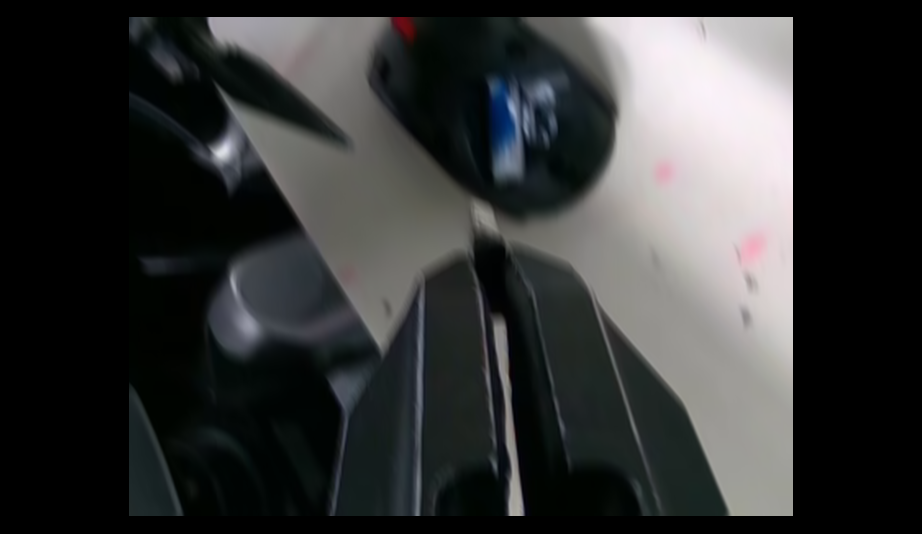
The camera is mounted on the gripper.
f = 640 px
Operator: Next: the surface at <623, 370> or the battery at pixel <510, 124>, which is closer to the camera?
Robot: surface at <623, 370>
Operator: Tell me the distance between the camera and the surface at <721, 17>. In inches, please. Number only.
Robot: 8.1
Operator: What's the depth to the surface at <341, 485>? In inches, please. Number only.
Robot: 2.4
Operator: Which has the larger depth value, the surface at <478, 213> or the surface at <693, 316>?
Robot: surface at <693, 316>
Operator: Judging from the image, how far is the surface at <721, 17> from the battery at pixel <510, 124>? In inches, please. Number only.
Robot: 3.0
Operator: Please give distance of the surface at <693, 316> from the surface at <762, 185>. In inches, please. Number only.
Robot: 1.8
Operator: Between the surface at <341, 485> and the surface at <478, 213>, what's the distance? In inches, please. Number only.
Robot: 3.0
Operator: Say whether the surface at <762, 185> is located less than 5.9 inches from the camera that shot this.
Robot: No
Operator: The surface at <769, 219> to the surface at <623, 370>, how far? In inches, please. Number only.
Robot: 5.8
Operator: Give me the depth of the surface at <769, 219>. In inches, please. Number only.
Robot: 7.7
